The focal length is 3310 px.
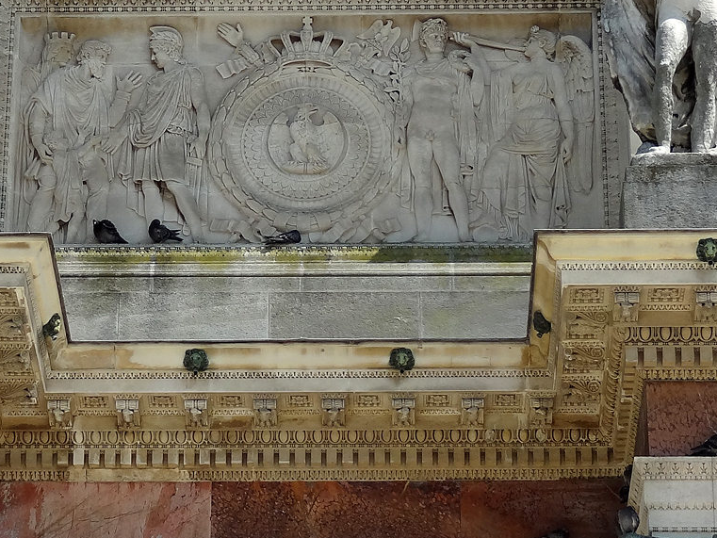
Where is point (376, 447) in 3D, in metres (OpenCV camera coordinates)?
(0.12, 1.22, 22.69)

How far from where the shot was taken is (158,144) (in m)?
24.4

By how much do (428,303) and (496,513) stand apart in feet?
5.54

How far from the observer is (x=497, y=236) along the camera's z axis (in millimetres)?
24213

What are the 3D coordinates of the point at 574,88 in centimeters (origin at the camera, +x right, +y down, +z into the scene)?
(161, -135, 2470)

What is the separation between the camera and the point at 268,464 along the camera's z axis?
22710 millimetres

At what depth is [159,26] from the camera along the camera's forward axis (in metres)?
24.9

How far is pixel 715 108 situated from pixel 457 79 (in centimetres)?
263

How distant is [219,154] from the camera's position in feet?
79.9

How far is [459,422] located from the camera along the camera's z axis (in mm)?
22517

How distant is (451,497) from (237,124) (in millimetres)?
3490

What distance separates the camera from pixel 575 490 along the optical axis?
2277cm

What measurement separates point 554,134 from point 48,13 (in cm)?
391

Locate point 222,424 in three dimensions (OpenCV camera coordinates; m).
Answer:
(-0.92, 1.05, 22.52)

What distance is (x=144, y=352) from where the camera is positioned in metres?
22.2

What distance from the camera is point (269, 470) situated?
22728 millimetres

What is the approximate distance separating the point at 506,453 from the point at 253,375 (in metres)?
1.85

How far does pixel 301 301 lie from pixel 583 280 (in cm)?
289
